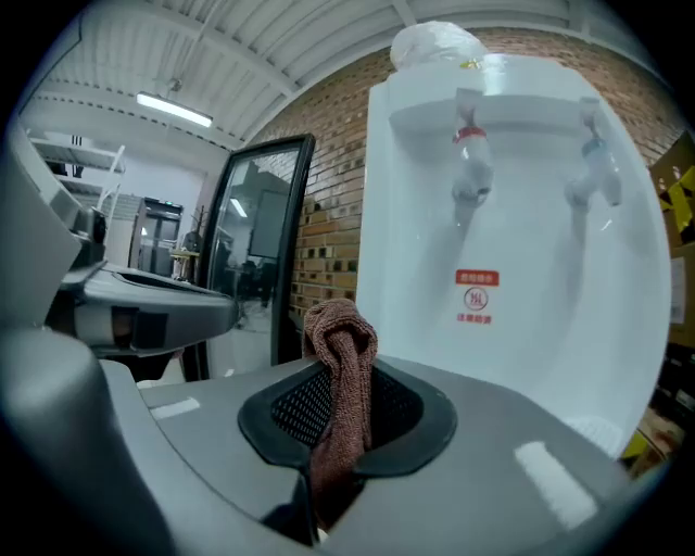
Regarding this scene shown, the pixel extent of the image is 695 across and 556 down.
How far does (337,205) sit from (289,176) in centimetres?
29.5

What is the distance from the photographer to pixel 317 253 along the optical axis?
2.480 feet

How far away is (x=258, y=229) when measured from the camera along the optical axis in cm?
46.2

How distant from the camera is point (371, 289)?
0.127m

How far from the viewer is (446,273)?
0.123 meters

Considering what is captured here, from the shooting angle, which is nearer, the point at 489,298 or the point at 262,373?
the point at 262,373

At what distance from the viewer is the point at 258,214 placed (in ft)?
1.536

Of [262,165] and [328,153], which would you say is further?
[328,153]

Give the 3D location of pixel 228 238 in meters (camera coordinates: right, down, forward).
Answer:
(-0.423, -0.127, 0.492)

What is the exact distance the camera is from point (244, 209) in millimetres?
486

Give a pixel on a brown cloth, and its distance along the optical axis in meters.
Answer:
(339, 359), 0.083 meters

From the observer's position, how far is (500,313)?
98mm

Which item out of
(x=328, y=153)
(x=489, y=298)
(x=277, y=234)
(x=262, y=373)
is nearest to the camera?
(x=262, y=373)

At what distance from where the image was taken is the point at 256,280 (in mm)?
452

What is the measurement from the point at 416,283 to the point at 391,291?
26mm

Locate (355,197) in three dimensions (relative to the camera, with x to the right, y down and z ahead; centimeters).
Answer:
(2.5, -33.0, 66.0)

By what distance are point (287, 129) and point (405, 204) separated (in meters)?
1.704

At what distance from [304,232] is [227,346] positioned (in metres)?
0.625
